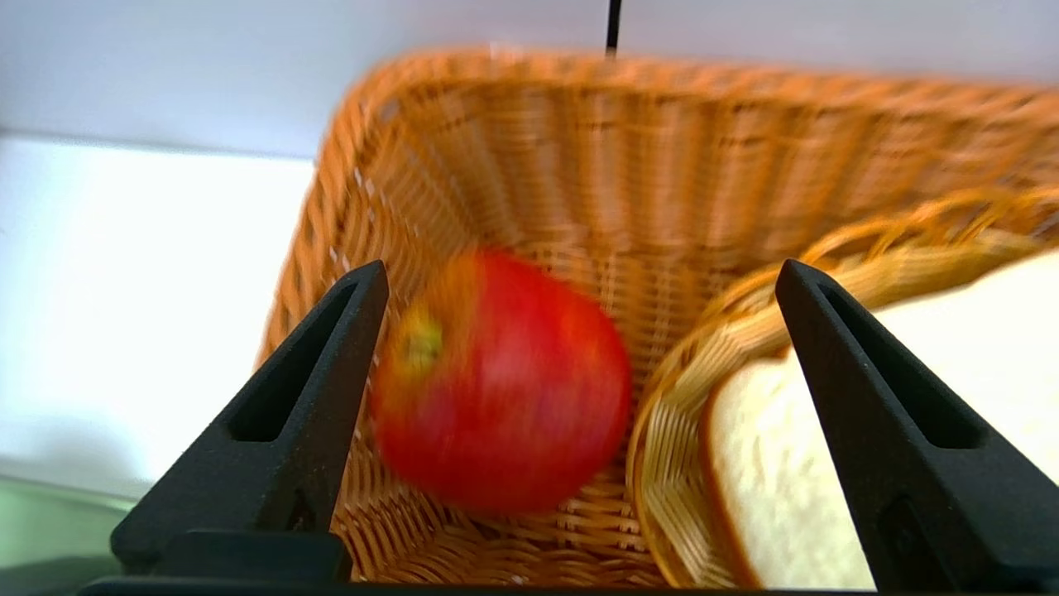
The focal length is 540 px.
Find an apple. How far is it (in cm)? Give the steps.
Location: (500, 384)
Endpoints: (440, 502), (566, 284)
Apparent size = sqrt((566 - 440)**2 + (502 - 284)**2) = 252 px
Physical size ~ 7.1 cm
Depth = focal length * physical size / apparent size = 540 * 7.1 / 252 = 15.2 cm
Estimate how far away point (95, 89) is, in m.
0.253
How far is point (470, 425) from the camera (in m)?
0.139
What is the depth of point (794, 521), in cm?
14.0
